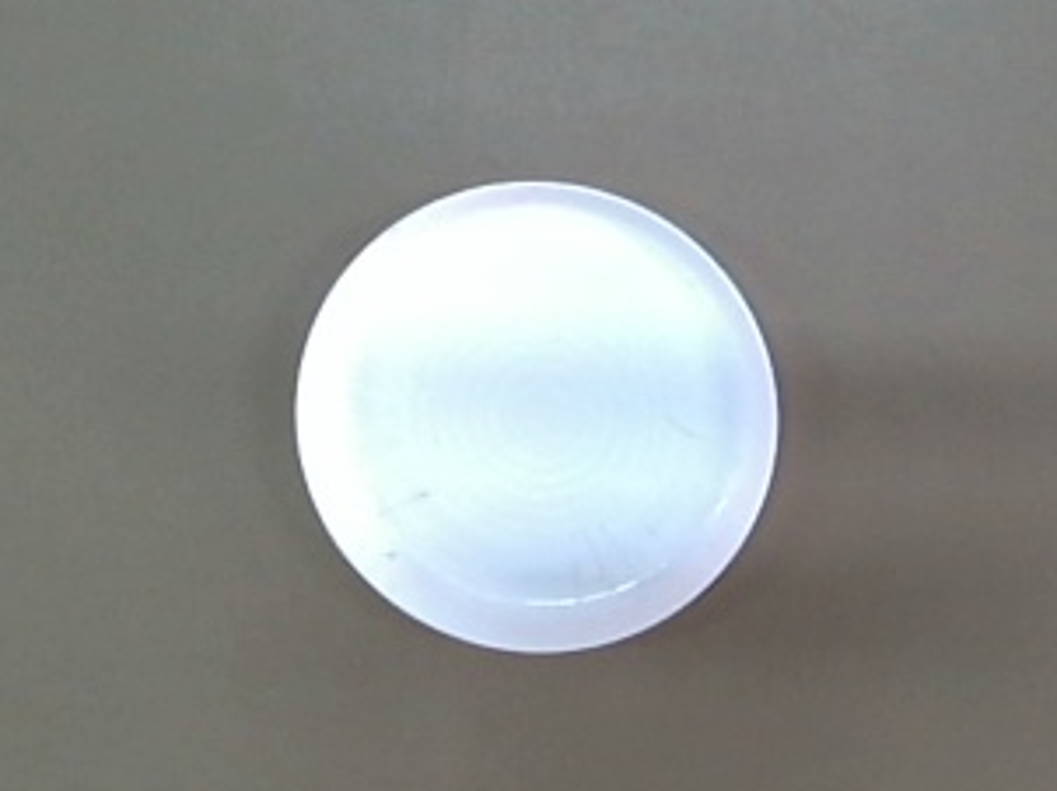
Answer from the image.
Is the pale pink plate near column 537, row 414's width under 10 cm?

no

